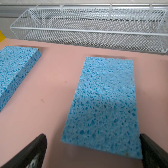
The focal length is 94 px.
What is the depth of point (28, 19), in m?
0.321
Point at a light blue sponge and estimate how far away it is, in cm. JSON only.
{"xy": [104, 104], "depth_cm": 10.2}
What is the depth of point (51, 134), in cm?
10.7
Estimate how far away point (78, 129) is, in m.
0.091
